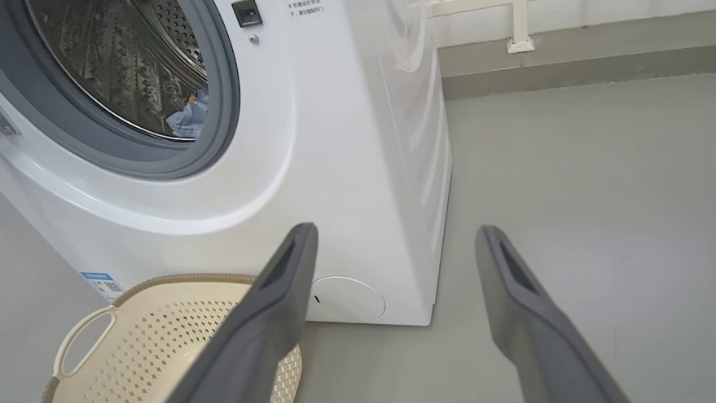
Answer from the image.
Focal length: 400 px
**Depth reading at pixel [142, 125]? Use inches. Number only.**
22.0

**Guess how far pixel [418, 231] is from the lens. Use inches. Number only.**
19.2

**quick q: pixel [388, 45] farther from cam than pixel [94, 349]? Yes or no?**
no

**How far away from the viewer does pixel [65, 160] sit? Use inches. Number only.**
20.6

**So how far is pixel [479, 28] from pixel [418, 231]? Use inches. Number only.**
30.2

**Let me know the depth of pixel [404, 138]. Use inches. Number only.**
17.1

**Let me know the depth of pixel [479, 28]. Use inches. Number only.**
39.9

